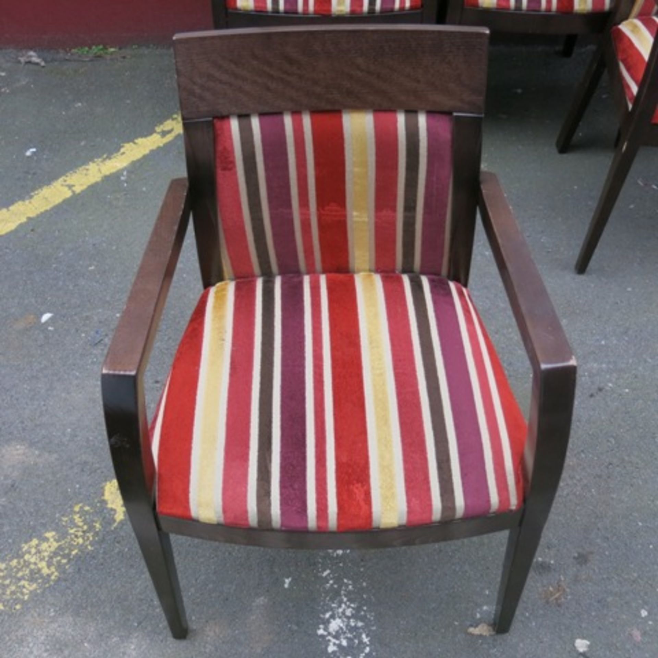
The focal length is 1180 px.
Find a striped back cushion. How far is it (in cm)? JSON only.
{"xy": [333, 191], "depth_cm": 187.7}
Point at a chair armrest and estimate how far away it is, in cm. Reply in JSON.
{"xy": [536, 345], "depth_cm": 156.9}
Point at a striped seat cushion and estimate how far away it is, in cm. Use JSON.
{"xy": [336, 407], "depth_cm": 174.0}
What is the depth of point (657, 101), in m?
2.310
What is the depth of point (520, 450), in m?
1.678
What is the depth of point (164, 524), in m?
1.677
